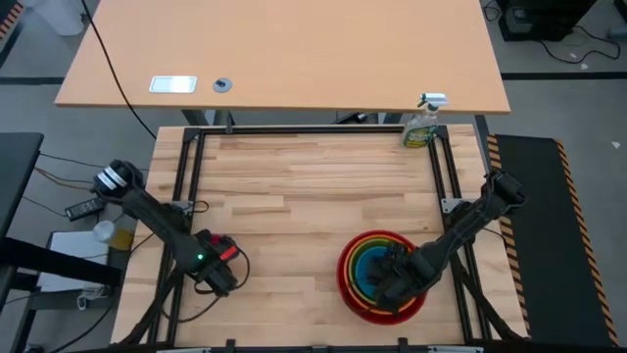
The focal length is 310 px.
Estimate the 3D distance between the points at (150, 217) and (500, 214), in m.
0.72
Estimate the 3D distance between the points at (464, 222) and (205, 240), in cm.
67.2
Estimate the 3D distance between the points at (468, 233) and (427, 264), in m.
0.10
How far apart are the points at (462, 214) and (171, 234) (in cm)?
76.9
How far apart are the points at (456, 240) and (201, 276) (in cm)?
57.5
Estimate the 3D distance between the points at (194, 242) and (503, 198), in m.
0.69
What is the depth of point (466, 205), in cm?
89.4
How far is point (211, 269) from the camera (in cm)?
74.4
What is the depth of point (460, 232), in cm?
63.7
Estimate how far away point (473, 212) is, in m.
0.63
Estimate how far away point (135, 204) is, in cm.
65.2
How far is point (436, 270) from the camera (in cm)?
63.5
